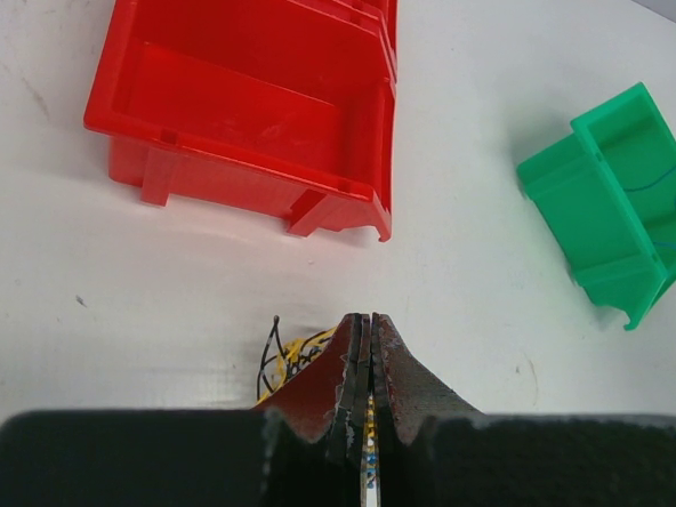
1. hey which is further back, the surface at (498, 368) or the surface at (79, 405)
The surface at (498, 368)
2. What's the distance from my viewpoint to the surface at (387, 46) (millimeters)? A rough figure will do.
Around 322 millimetres
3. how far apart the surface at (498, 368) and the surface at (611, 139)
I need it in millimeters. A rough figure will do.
Around 248 millimetres
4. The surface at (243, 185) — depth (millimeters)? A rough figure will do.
Around 282 millimetres
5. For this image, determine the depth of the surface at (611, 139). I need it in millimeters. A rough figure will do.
Around 445 millimetres
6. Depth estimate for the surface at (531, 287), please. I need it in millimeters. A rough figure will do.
Around 406 millimetres
